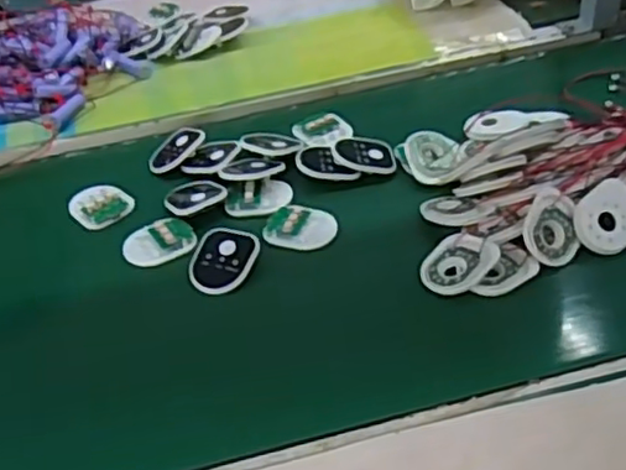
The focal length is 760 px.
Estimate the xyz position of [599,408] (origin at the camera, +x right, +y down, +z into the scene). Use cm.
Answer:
(17.1, 10.4, 45.7)

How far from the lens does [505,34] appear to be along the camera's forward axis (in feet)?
2.715

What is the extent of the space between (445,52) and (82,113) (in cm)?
38.9

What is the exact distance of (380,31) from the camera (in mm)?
821

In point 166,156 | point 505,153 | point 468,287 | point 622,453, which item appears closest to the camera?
point 622,453

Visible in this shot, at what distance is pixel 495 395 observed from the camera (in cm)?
47.6

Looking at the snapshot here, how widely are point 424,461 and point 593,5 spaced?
57.9cm

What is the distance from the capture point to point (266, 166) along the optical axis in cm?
68.2

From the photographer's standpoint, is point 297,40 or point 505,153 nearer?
point 505,153

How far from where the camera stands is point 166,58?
0.847m

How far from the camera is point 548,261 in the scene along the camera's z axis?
22.25 inches

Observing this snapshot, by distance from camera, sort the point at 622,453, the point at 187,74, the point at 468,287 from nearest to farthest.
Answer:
the point at 622,453 < the point at 468,287 < the point at 187,74

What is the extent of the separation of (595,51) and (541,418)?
0.551 meters

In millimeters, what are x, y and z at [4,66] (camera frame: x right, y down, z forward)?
(-329, -180, 799)

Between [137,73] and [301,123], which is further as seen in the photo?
[137,73]

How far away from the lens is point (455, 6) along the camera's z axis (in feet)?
2.914

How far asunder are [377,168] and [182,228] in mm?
181

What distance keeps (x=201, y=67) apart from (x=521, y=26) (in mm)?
356

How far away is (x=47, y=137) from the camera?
743 millimetres

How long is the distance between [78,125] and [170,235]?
0.687ft

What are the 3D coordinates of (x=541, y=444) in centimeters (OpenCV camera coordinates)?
(13.3, 12.2, 44.4)

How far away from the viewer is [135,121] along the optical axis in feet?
2.516
